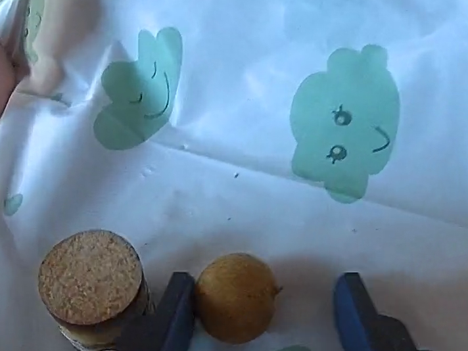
Q: How wide does the hand have to open to take the small round brown fruit located at (x=237, y=288)? I need it in inches.
A: Approximately 0.9 inches.
Q: How far does the camera sit from the small round brown fruit located at (x=237, y=288)? I need it in inches.
A: Somewhere near 4.3 inches.
